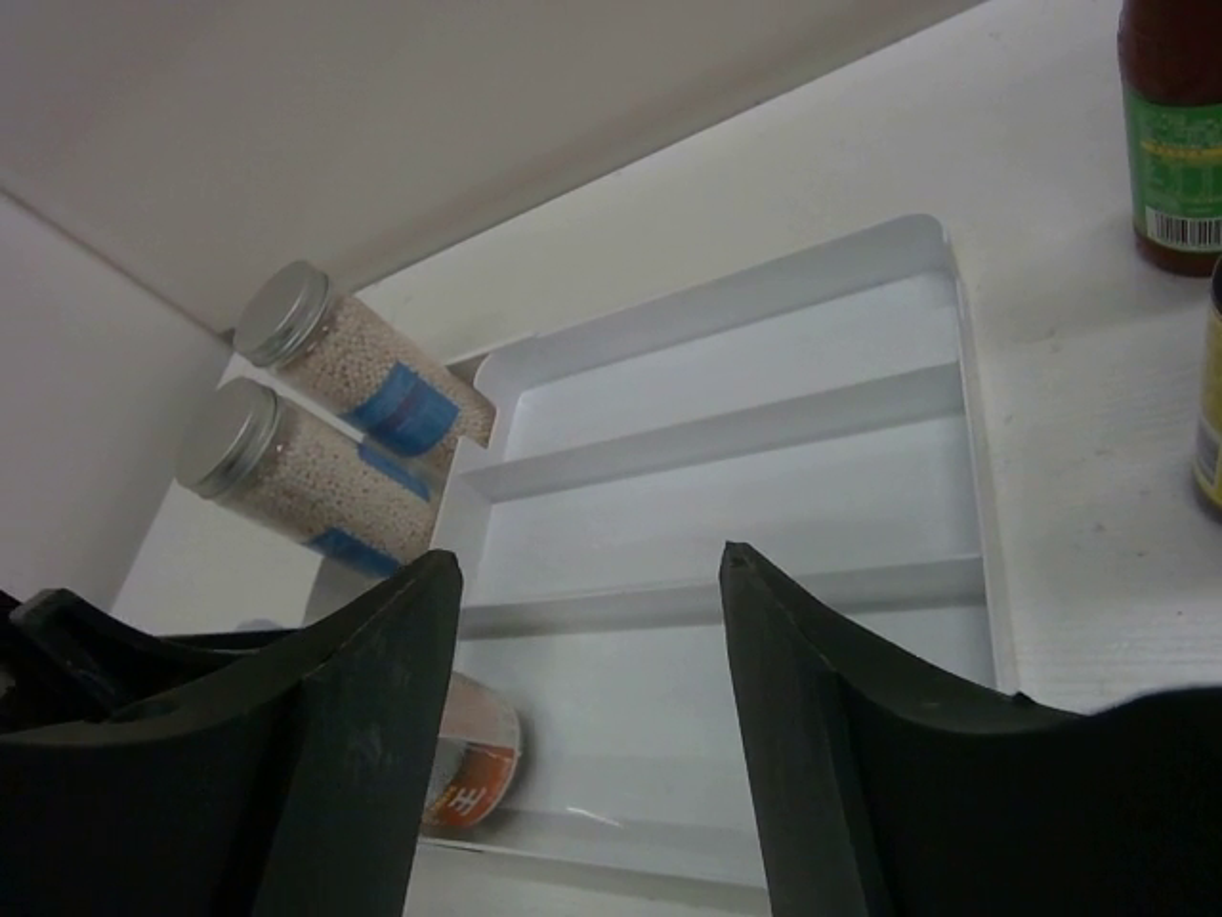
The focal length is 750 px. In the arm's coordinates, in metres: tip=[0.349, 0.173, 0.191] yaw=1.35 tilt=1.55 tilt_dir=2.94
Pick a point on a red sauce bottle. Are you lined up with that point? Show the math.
Red sauce bottle: at (1169, 37)
Spot straight below the gripper: (875, 768)
Offset right in the picture ~ 0.157 m
Offset up in the picture ~ 0.151 m
Picture right, in the arm's axes = (cos(yaw), sin(yaw)) = (cos(1.35), sin(1.35)) = (0.219, 0.976)
Picture up, in the arm's axes = (-sin(yaw), cos(yaw)) = (-0.976, 0.219)
Move = offset right * picture right + offset up * picture up = 0.157 * (0.219, 0.976) + 0.151 * (-0.976, 0.219) = (-0.113, 0.186) m
New position = tip + move = (0.349, 0.173) + (-0.113, 0.186) = (0.236, 0.359) m
Distance to move = sqrt((-0.113)**2 + 0.186**2) = 0.218 m
Lined up (within 0.02 m)? 0.218 >= 0.02, so no
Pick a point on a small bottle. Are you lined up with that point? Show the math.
Small bottle: at (302, 329)
Spot straight below the gripper: (875, 768)
Offset right in the picture ~ -0.184 m
Offset up in the picture ~ 0.199 m
Picture right, in the arm's axes = (cos(yaw), sin(yaw)) = (cos(1.35), sin(1.35)) = (0.219, 0.976)
Picture up, in the arm's axes = (-sin(yaw), cos(yaw)) = (-0.976, 0.219)
Move = offset right * picture right + offset up * picture up = -0.184 * (0.219, 0.976) + 0.199 * (-0.976, 0.219) = (-0.235, -0.136) m
New position = tip + move = (0.349, 0.173) + (-0.235, -0.136) = (0.114, 0.037) m
Distance to move = sqrt((-0.235)**2 + (-0.136)**2) = 0.272 m
Lined up (within 0.02 m)? 0.272 >= 0.02, so no
